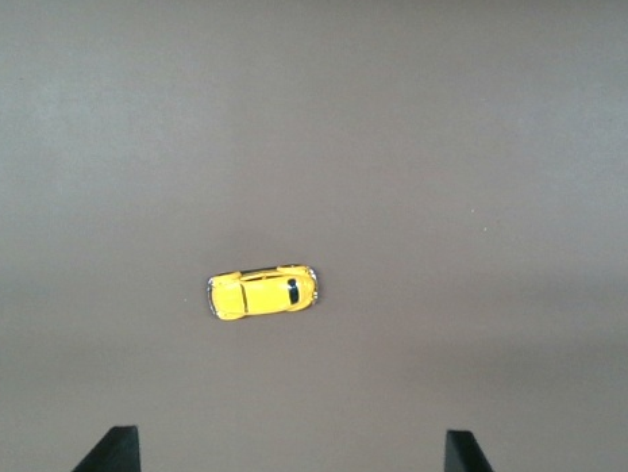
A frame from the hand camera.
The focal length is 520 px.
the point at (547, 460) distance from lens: 554 mm
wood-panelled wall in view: no
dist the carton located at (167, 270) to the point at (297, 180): no carton in view
